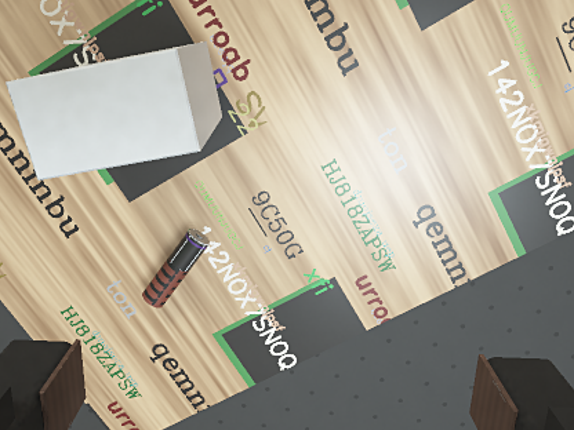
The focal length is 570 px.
What's the camera's distance to the box at pixel x=117, y=110?
A: 21.4 centimetres B: 5.0 centimetres C: 10.4 centimetres
=> A
Estimate depth: the surface at x=340, y=10.
A: 28.7 centimetres B: 15.1 centimetres C: 8.0 centimetres D: 4.2 centimetres
=> A
At what distance from the camera does the surface at x=385, y=375 appear?
A: 16.6 centimetres B: 76.4 centimetres C: 35.6 centimetres
=> C
How far does the camera sit from the battery at pixel x=175, y=268?
A: 16.2 centimetres B: 61.8 centimetres C: 31.6 centimetres
=> C
What depth would a depth sensor at the camera report for the surface at x=145, y=392?
A: 182.5 centimetres B: 35.9 centimetres C: 106.2 centimetres D: 61.7 centimetres
=> B
is the camera less than 54 centimetres away from the surface at x=418, y=273
A: No B: Yes
=> B
Distance from camera to the surface at x=457, y=382: does it exceed 20 centimetres?
A: No B: Yes
=> B
